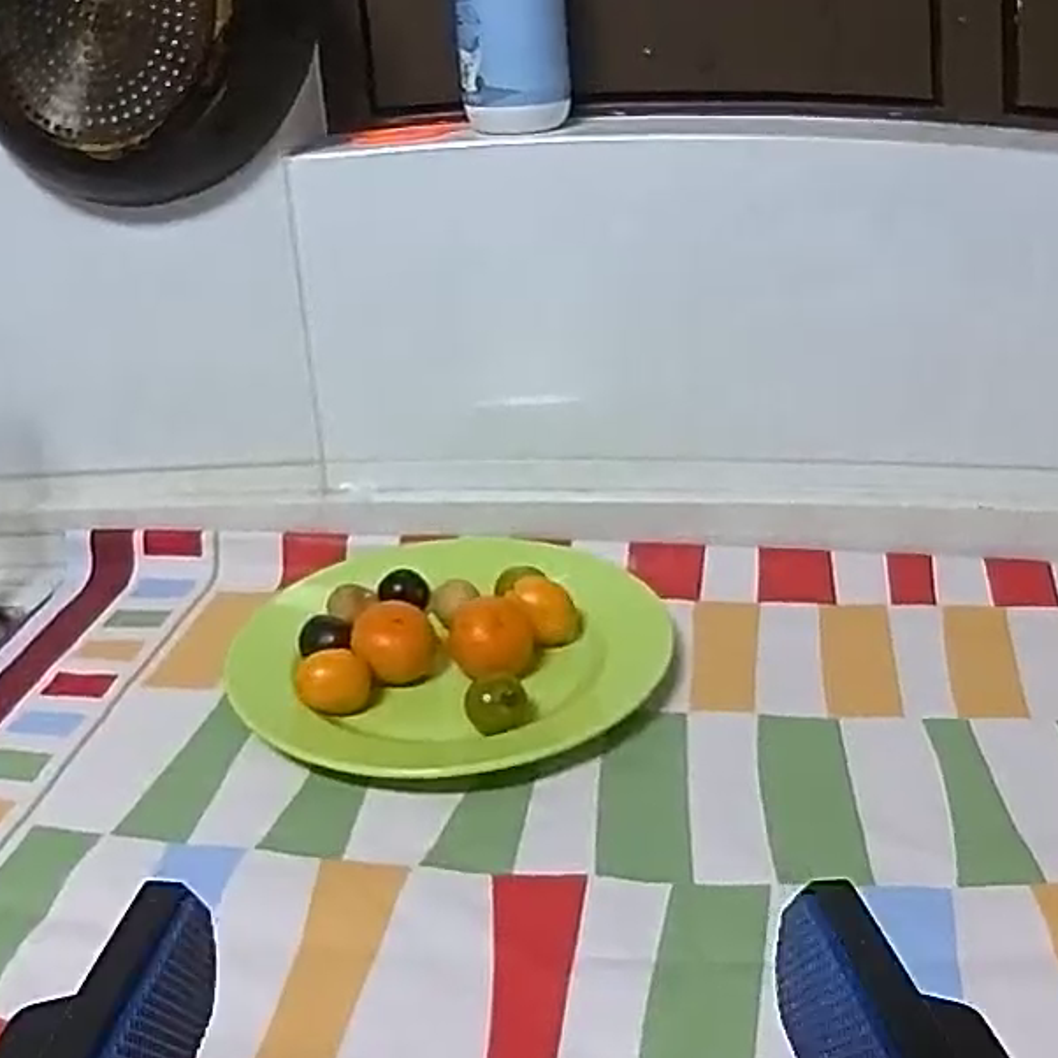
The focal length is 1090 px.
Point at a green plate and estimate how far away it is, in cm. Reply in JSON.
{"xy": [415, 735], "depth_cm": 48.8}
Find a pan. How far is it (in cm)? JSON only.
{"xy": [143, 69], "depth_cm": 49.9}
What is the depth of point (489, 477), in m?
0.635
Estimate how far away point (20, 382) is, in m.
0.650
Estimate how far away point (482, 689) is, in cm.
47.7
